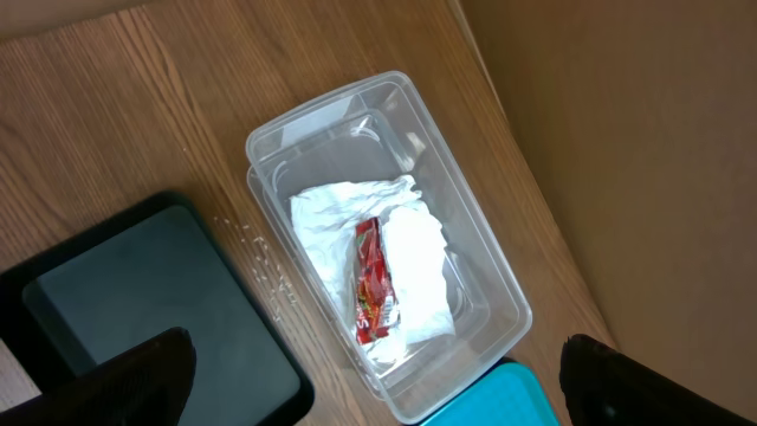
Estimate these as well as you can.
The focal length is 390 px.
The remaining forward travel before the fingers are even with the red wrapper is 26 centimetres.
